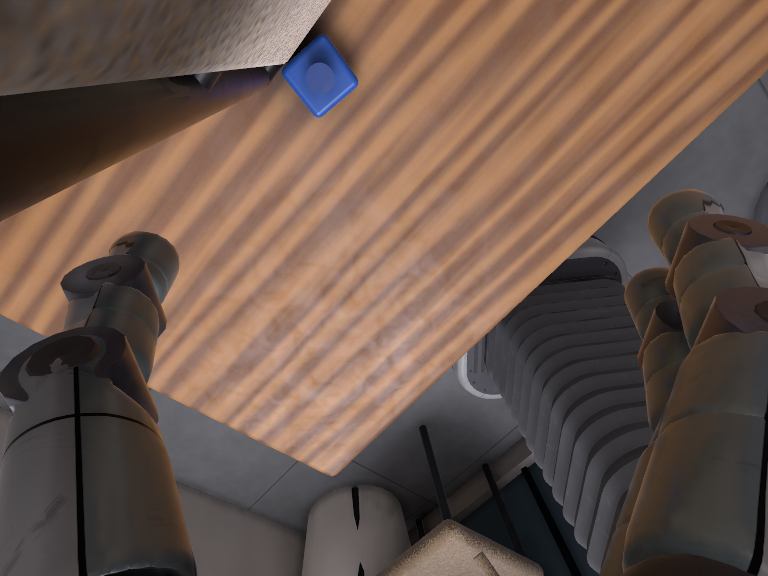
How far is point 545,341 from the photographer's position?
959 mm

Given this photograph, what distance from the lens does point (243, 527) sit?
1.734 meters

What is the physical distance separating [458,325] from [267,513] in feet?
5.348

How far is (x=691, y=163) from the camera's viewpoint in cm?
135.4

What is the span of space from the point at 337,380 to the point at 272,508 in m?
1.501

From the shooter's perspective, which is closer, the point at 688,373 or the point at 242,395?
the point at 688,373

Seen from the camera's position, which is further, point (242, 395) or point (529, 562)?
point (529, 562)

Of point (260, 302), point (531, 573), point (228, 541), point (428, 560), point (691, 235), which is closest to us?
point (691, 235)

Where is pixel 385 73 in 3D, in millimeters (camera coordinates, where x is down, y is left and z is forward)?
(-207, -1, 432)

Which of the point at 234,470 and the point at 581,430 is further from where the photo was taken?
the point at 234,470

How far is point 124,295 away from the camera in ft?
0.327

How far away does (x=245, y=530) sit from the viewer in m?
1.731

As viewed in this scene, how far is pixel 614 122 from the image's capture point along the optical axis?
480 mm

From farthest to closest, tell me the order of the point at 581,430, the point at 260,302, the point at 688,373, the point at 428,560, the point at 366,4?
the point at 428,560
the point at 581,430
the point at 260,302
the point at 366,4
the point at 688,373

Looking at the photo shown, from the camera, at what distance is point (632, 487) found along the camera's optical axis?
7.6 cm

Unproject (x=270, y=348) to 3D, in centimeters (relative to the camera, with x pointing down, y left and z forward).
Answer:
(7.5, 14.1, 55.7)

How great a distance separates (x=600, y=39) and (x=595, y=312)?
71.9cm

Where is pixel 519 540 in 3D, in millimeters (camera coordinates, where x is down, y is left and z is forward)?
(868, -466, 1535)

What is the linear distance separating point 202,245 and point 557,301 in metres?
0.879

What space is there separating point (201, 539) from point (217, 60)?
1.869 metres

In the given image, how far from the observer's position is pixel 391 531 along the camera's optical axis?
1.664 m

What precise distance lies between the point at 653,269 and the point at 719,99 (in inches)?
19.64

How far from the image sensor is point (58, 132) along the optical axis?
3.25 inches
